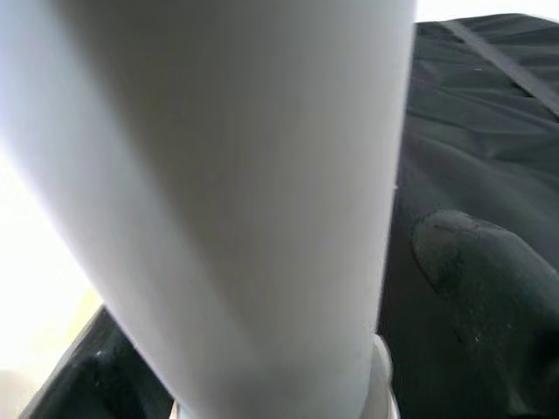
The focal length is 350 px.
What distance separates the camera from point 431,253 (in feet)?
0.272

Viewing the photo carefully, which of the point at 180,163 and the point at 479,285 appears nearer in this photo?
the point at 180,163

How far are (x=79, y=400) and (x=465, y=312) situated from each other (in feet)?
0.230

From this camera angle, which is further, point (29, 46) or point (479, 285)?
point (479, 285)

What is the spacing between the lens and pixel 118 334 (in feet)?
0.212

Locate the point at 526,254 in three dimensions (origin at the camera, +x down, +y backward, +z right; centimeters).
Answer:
(0.9, -6.7, 4.7)

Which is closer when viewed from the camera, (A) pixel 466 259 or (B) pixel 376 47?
(B) pixel 376 47

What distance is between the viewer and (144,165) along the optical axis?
46mm

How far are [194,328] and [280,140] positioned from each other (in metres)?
0.036

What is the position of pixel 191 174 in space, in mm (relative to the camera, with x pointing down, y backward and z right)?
(-4, -46, -12)

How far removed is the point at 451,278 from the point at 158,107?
0.214 ft

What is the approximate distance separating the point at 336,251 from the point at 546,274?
39 millimetres

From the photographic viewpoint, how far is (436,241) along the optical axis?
3.23 inches

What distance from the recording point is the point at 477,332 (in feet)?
0.218

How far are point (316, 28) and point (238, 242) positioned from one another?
30 mm

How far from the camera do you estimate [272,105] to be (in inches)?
1.72

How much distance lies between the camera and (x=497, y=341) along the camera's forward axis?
63 mm

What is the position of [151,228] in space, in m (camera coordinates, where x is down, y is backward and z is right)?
(0.003, -0.051, -0.019)

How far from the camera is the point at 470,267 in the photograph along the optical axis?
70 millimetres

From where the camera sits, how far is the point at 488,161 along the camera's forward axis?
286 mm
